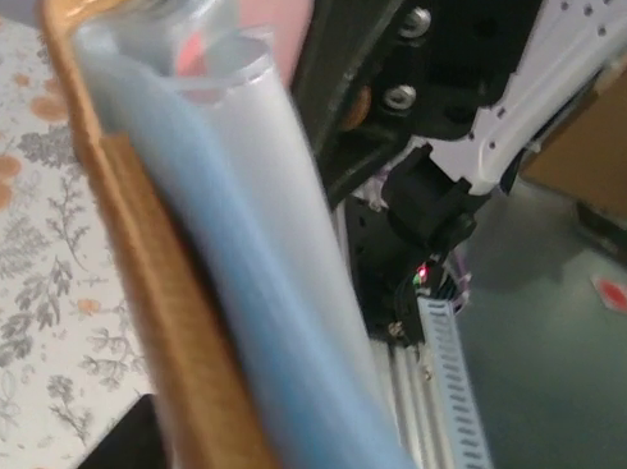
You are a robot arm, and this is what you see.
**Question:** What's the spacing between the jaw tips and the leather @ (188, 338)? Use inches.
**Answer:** 1.5 inches

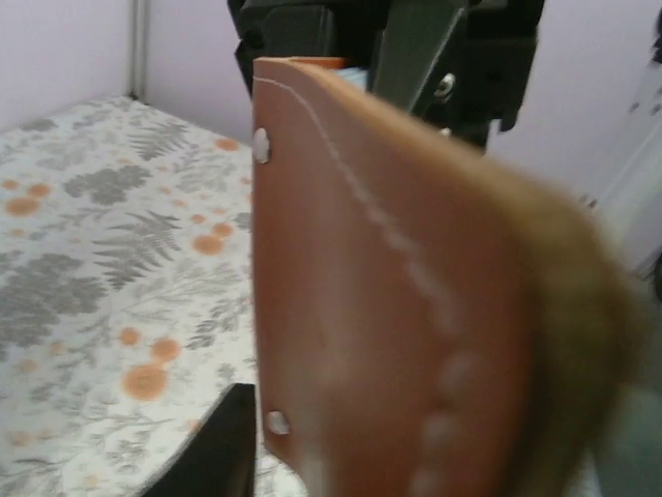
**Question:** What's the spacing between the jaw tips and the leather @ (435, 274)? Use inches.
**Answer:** 2.1 inches

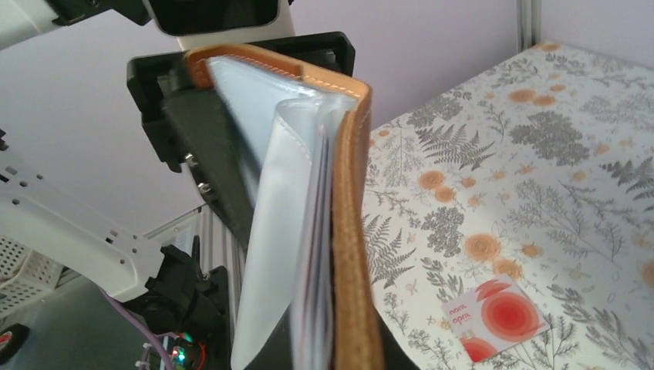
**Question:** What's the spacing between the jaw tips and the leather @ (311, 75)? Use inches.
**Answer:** 2.9 inches

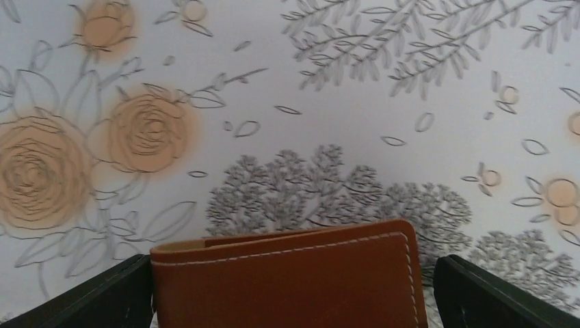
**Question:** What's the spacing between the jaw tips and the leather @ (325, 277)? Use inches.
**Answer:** 0.7 inches

